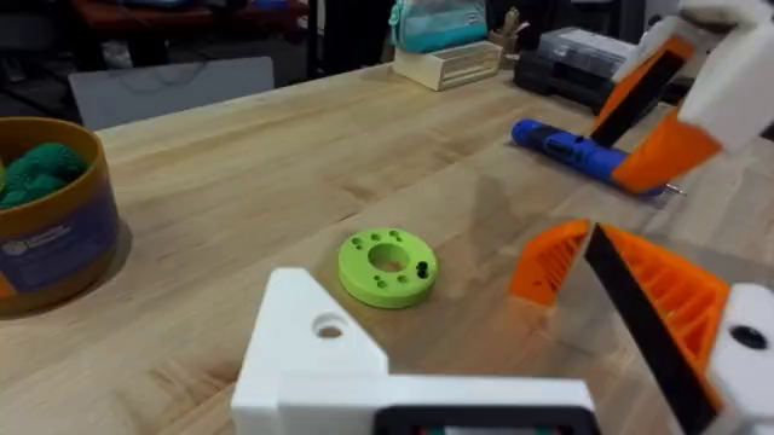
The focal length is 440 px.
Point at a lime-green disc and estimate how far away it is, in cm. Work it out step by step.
Pixel: (388, 264)
Endpoints: (339, 268), (437, 268)
Size in the image = 437 − 339 = 98 px
Physical size ≈ 8.6 cm
Depth = focal length × physical size ÷ size in the image = 440 × 8.6 ÷ 98 = 38.6 cm
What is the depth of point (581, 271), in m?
0.440
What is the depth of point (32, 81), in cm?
247.3
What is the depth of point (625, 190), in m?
0.577
